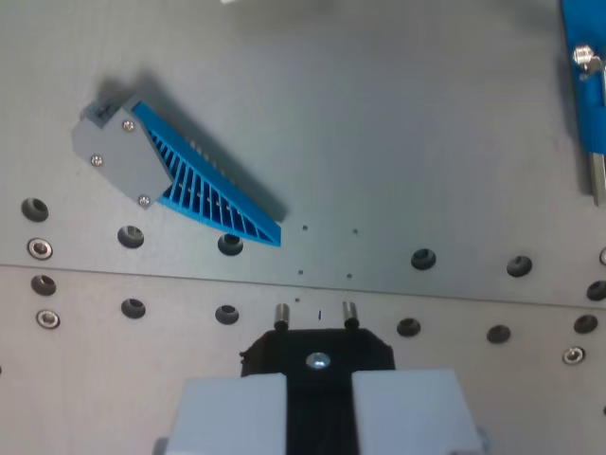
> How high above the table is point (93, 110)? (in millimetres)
about 26 mm
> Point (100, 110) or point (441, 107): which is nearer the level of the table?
point (441, 107)
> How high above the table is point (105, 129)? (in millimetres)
about 40 mm
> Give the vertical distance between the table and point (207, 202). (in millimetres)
about 18 mm
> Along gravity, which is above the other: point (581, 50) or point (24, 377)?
point (581, 50)
